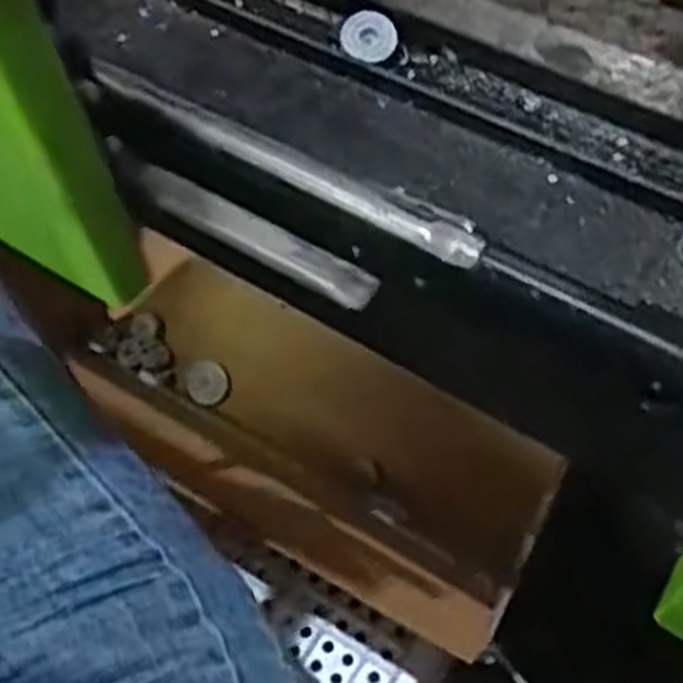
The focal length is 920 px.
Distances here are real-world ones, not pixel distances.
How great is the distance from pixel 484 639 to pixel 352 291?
0.366 m

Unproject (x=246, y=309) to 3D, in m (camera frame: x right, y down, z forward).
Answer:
(-0.093, -0.031, 0.899)

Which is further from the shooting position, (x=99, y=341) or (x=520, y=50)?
(x=99, y=341)

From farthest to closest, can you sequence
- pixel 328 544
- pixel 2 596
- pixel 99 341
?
pixel 99 341 → pixel 328 544 → pixel 2 596

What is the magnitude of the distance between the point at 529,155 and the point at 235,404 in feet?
1.922

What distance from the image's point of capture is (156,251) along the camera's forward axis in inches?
34.99

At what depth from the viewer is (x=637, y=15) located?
46.5 centimetres

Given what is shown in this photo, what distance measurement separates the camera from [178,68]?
49.6cm

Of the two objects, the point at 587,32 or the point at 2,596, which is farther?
the point at 587,32

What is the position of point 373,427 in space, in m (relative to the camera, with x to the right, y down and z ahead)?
(0.035, 0.095, 1.026)

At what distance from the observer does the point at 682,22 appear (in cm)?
45.9

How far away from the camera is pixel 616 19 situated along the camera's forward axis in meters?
0.462

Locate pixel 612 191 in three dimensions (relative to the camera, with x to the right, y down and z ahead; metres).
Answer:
(0.130, -0.072, 0.436)

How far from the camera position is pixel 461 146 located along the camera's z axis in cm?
45.2

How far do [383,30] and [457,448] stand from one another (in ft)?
2.137

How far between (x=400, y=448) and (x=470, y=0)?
2.116 feet

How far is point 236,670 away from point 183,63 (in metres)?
0.312

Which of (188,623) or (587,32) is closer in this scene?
(188,623)

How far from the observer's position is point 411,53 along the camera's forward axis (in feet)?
1.567

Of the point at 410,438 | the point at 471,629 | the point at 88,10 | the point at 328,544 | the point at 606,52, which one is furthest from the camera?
the point at 410,438

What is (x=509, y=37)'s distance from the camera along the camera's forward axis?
1.482 feet

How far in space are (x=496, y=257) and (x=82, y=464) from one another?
0.203 m

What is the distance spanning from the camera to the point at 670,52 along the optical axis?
17.71 inches
